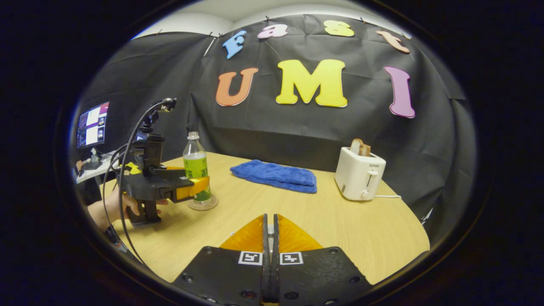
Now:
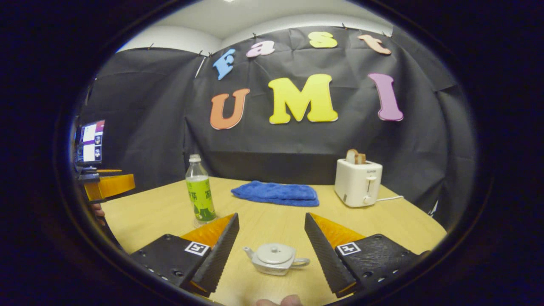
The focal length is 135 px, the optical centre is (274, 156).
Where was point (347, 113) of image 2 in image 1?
[357, 101]
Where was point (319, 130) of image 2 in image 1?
[327, 115]
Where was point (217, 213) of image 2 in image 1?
[212, 193]
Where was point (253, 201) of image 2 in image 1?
[251, 181]
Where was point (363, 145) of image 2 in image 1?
[370, 136]
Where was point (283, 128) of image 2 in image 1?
[289, 109]
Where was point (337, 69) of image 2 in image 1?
[352, 57]
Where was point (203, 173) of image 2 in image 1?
[201, 150]
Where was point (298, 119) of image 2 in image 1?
[306, 101]
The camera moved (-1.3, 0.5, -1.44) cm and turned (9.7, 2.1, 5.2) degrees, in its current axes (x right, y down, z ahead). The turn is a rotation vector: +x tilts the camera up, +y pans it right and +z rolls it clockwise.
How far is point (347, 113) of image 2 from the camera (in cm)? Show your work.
In image 1: (357, 101)
Lens distortion: too large to triangulate
Depth by eye ≈ 54.9 cm
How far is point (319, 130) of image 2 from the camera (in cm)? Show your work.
In image 1: (327, 115)
Lens distortion: too large to triangulate
Depth by eye ≈ 62.3 cm
